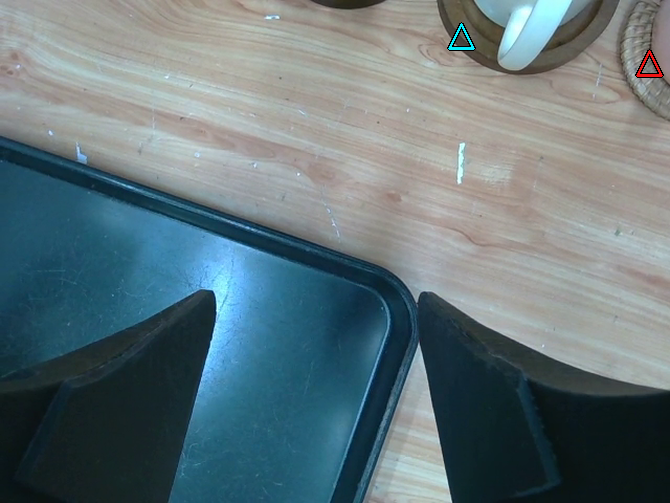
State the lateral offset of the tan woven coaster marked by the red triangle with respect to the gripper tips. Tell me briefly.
My estimate is 0.201m right.
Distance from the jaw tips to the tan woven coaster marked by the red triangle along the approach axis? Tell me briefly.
0.165m along the approach axis.
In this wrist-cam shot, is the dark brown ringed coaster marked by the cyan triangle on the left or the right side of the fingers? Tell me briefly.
Right!
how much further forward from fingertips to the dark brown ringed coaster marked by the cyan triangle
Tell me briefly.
0.181m more.
